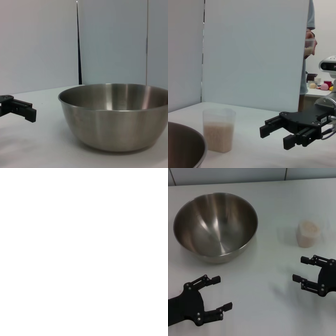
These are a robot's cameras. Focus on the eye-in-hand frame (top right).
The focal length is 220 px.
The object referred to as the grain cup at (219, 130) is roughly 0.087 m long.
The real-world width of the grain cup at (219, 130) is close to 0.060 m.
